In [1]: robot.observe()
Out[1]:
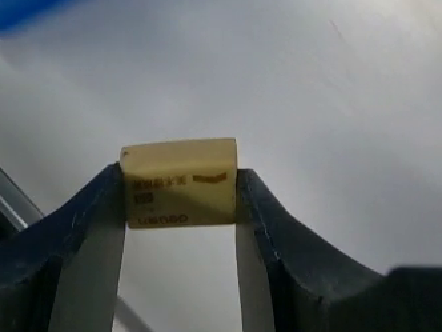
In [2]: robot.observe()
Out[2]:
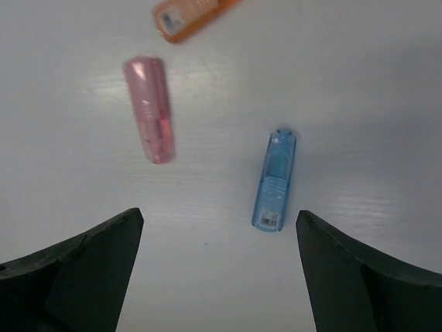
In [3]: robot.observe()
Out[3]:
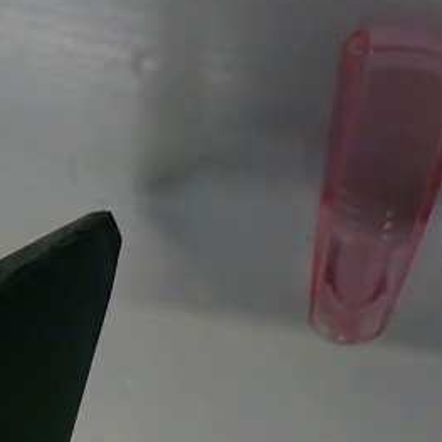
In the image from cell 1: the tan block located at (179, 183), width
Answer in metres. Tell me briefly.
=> About 0.029 meters, judging by the image.
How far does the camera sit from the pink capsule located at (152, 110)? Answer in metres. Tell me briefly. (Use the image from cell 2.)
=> Estimated at 0.242 meters.
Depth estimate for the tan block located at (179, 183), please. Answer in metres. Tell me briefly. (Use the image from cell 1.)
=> Looks like 0.135 meters.
